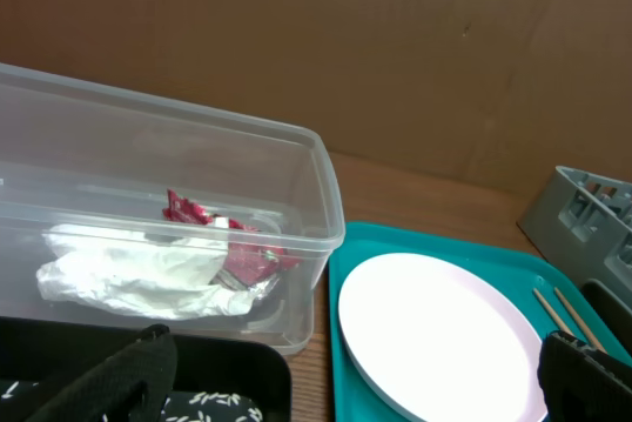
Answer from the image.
Looking at the image, how far left or right of the fingertips is the white tissue (centimeters)? Positive means right.
-15.2

